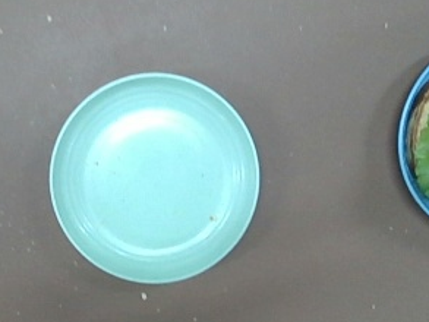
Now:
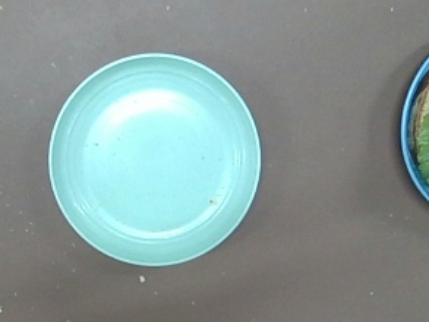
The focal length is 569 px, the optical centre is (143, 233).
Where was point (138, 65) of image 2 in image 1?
[136, 84]
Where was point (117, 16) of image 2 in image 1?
[115, 37]
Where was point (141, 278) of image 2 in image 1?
[143, 296]
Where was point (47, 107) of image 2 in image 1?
[47, 127]
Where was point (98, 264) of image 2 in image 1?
[100, 282]
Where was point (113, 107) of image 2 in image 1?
[112, 126]
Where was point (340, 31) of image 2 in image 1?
[335, 48]
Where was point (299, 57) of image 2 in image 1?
[295, 74]
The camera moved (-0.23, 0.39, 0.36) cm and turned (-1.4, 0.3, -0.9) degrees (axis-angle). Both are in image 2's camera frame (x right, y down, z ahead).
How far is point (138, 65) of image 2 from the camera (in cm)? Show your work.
Same point in image 1: (136, 84)
Lens distortion: small
Corrected for the turn = (136, 84) rotated by (1.4, -0.3, 0.9) degrees = (135, 69)
Shift in y = 69 - 65 = 4 px, too small to triangulate
Depth ≈ 52.2 cm
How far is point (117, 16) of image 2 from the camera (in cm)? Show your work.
Same point in image 1: (115, 37)
Lens distortion: small
Corrected for the turn = (115, 37) rotated by (1.4, -0.3, 0.9) degrees = (115, 21)
Shift in y = 21 - 16 = 5 px, too small to triangulate
Depth ≈ 52.7 cm
